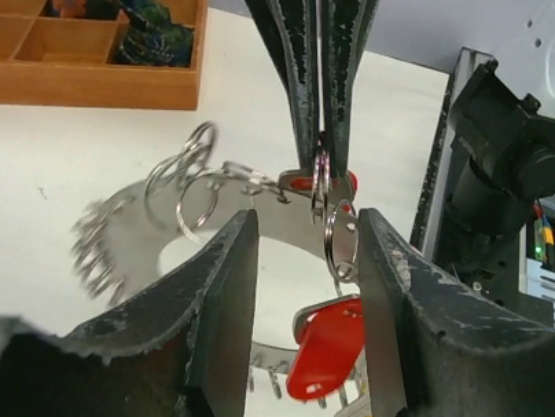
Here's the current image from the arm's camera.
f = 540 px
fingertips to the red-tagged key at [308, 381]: 7.6cm
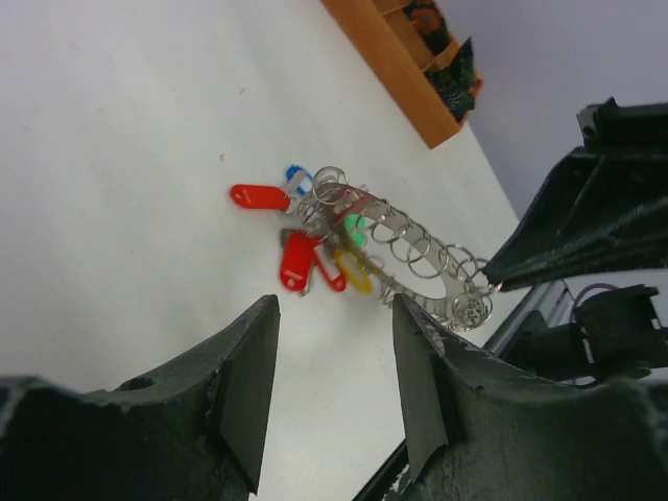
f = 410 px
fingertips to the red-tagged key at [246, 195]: 16.3cm
